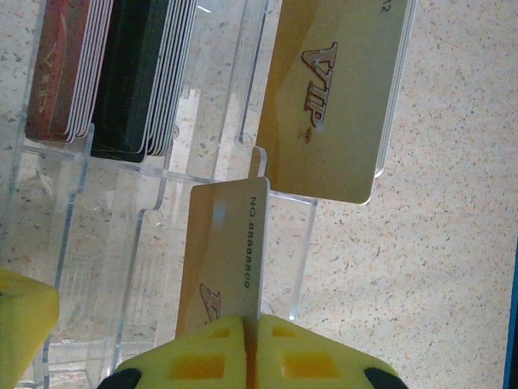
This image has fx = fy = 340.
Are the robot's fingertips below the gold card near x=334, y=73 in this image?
Yes.
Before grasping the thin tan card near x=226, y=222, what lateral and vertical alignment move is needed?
0.3 in left, then 0.9 in up.
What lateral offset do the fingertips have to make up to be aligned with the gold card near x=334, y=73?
1.0 in right.
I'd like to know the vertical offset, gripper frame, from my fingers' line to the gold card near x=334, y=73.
2.5 in up.
